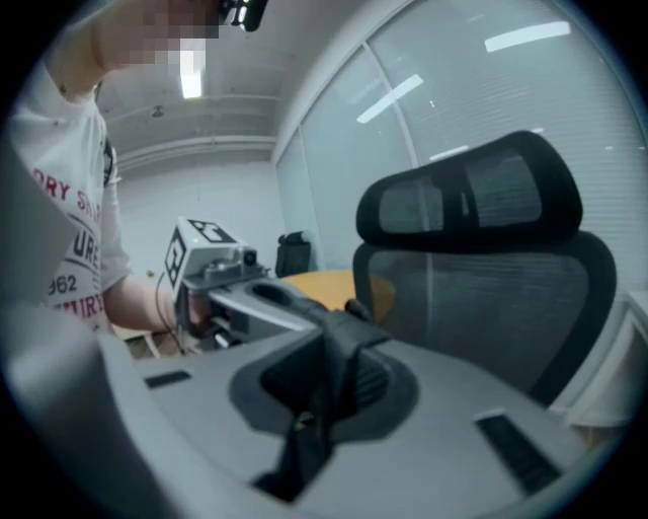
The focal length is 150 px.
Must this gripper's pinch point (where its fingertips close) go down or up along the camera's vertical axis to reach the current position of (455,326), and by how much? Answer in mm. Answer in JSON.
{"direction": "down", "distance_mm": 83}

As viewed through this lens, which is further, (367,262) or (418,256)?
(367,262)

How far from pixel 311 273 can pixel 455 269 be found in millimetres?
1196

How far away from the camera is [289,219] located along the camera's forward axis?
2.22 meters

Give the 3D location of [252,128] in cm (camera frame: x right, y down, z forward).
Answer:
(-131.7, -226.1, 207.6)

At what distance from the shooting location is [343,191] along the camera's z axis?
1.10m

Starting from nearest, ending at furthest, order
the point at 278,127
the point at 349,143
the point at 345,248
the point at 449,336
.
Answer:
the point at 449,336
the point at 349,143
the point at 345,248
the point at 278,127

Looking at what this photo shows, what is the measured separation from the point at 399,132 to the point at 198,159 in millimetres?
2968

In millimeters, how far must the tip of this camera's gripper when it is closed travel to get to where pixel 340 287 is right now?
755

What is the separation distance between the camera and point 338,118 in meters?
0.93

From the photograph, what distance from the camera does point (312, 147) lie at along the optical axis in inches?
51.26

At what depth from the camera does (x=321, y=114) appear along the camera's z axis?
1072 mm

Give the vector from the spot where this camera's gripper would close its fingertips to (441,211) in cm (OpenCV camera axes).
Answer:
(20.4, -13.0, 11.4)

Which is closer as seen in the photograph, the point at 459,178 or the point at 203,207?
the point at 459,178

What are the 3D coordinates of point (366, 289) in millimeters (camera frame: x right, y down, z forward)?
(110, 95, 420)

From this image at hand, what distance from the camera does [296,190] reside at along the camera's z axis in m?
1.80

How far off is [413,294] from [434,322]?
0.251 ft

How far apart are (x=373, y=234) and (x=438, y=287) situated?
0.565 feet

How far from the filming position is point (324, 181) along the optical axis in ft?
4.18

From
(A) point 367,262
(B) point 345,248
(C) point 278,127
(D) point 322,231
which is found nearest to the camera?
(A) point 367,262

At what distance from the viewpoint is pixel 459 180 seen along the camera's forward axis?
185 mm

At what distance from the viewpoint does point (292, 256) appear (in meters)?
1.86

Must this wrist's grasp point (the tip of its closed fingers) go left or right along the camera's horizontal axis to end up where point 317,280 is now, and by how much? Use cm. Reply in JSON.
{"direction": "left", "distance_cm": 6.3}

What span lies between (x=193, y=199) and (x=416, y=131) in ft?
9.42

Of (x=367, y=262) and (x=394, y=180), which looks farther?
(x=367, y=262)

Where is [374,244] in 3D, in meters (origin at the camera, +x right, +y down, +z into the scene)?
(0.102, -0.024, 0.322)

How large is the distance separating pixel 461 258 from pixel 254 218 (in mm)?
2631
